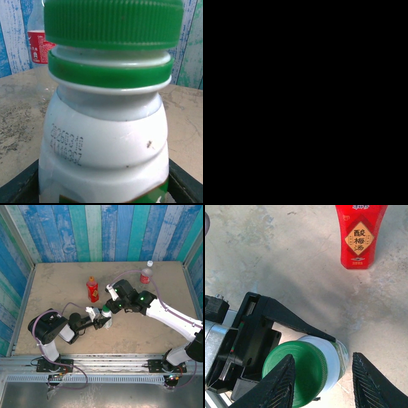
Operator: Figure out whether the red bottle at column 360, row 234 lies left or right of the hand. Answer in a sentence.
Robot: Relative to the gripper, the red bottle at column 360, row 234 is on the right.
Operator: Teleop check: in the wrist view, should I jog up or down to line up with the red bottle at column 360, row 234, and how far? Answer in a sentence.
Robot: In the gripper frame, the vertical correction needed to align with the red bottle at column 360, row 234 is 5.4 centimeters up.
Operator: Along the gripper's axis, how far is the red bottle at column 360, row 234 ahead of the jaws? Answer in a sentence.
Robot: Along the gripper's pointing direction, the red bottle at column 360, row 234 lies ahead of the fingertips by 17.3 centimeters.
